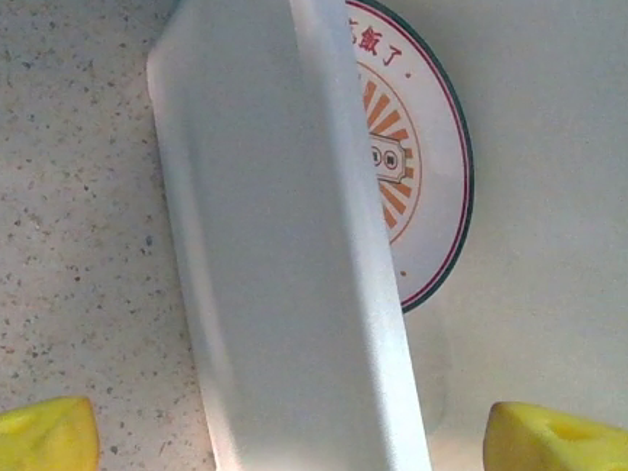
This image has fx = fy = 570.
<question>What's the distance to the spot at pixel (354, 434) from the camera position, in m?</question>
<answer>approx. 0.156 metres</answer>
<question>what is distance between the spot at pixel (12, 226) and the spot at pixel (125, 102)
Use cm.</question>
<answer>approx. 8.7 centimetres</answer>
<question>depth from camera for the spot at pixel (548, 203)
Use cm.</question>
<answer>approx. 33.4 centimetres</answer>
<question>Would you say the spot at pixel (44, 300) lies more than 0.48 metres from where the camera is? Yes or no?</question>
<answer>no</answer>
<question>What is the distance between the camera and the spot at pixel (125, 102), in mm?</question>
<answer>approx. 293 millimetres</answer>
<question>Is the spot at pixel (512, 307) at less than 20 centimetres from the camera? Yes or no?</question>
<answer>no</answer>
